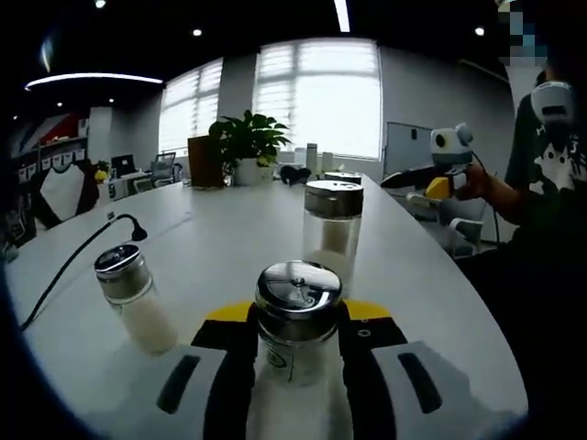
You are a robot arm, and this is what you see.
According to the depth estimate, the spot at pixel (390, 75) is 175 centimeters from the camera.
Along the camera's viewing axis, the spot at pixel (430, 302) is 17 centimeters out.
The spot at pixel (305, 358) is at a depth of 9 centimeters.
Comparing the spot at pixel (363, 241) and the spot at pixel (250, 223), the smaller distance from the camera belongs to the spot at pixel (363, 241).
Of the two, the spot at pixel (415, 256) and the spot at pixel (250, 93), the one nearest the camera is the spot at pixel (415, 256).
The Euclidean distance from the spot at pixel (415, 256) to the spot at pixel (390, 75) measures 257 centimeters.
